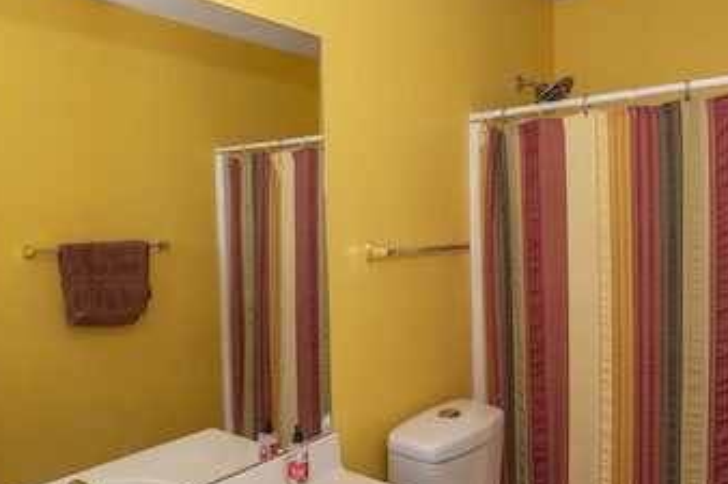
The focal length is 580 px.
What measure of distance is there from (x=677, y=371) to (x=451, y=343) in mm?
687

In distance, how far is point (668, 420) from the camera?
1.66m

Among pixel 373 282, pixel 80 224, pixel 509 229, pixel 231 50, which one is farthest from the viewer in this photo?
pixel 509 229

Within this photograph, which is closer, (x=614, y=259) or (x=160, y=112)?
(x=160, y=112)

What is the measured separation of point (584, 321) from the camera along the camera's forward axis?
5.94 ft

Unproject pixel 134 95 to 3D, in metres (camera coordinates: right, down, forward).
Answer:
(-0.44, -0.28, 1.16)

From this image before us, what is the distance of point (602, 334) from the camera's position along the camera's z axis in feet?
5.82

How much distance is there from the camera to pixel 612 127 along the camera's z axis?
1.74m

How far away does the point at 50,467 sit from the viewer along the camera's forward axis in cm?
102

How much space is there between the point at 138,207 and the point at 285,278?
1.29ft

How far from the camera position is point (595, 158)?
178 cm

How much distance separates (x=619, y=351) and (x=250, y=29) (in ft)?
4.50

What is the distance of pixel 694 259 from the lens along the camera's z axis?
5.31 feet

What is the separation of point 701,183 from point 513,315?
27.2 inches

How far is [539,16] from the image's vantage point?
2447mm

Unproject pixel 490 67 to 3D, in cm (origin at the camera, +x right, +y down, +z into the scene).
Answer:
(46, -63, 213)

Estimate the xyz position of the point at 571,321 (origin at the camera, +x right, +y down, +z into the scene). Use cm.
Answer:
(67, 26, 183)

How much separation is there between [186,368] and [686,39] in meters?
2.16

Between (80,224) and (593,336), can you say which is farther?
(593,336)

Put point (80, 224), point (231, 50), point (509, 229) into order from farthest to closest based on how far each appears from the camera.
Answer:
point (509, 229)
point (231, 50)
point (80, 224)

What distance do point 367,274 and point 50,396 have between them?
2.70 feet

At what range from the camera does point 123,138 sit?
1141 millimetres
